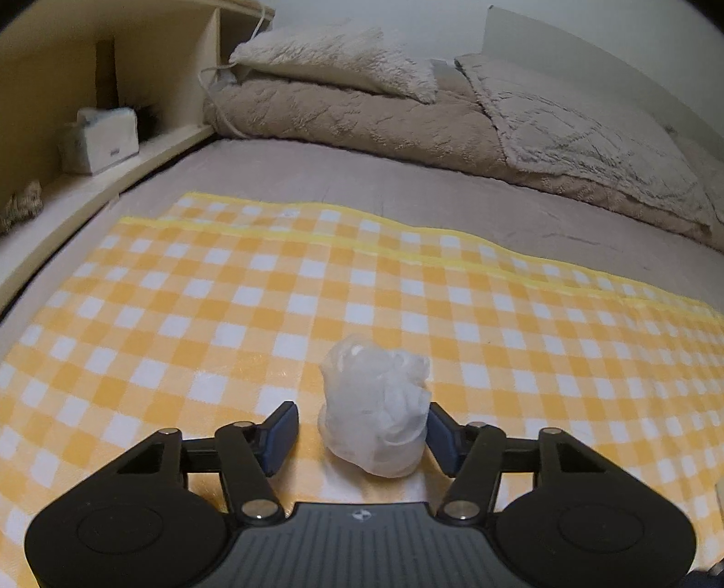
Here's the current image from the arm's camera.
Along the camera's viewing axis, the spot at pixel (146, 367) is 17 centimetres out.
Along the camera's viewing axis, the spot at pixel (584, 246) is 40 centimetres out.
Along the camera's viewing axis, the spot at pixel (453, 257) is 31 centimetres out.
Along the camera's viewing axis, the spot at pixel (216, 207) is 32 centimetres out.
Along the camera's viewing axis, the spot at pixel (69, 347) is 16 centimetres out.
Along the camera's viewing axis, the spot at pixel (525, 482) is 15 centimetres out.
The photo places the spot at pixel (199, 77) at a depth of 49 centimetres.
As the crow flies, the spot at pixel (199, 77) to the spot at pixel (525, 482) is 72 centimetres.
